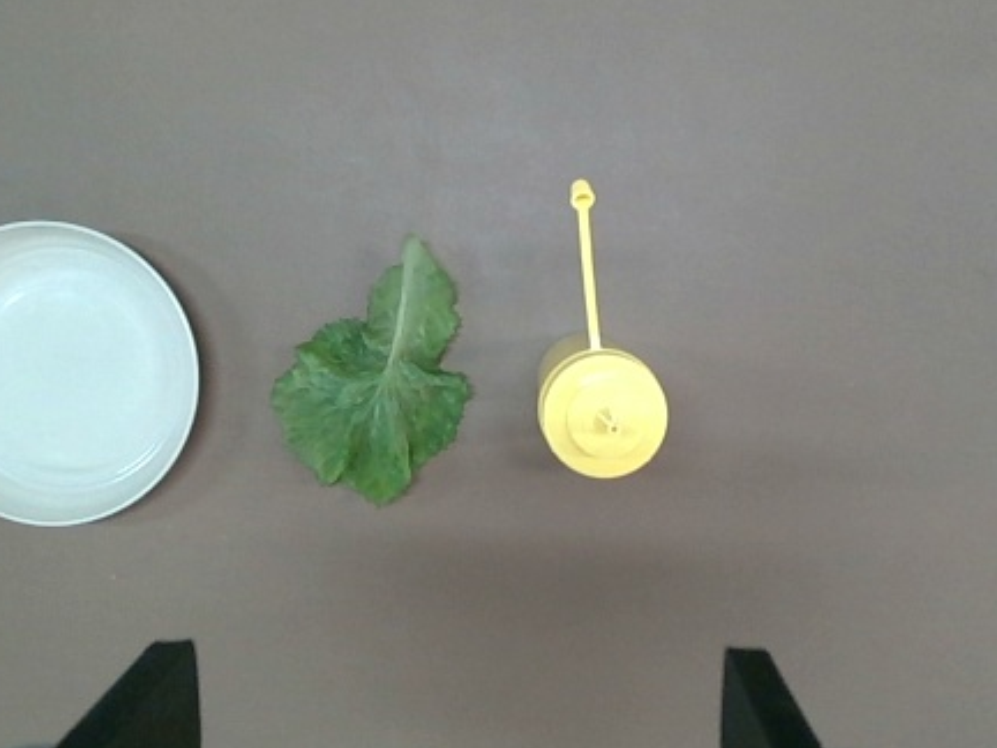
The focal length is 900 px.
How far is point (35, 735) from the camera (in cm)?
61.6
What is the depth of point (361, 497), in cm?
60.4
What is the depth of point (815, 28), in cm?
58.1
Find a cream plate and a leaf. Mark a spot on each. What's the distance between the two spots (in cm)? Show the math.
Cream plate: pixel (47, 354), depth ~ 59.1 cm
Leaf: pixel (365, 400), depth ~ 58.0 cm
Offset across the image ~ 21.7 cm
Depth offset = 59.1 - 58.0 = 1.1 cm
Distance = sqrt(offset across the image**2 + depth offset**2) = sqrt(21.7**2 + 1.1**2) = 21.7 cm
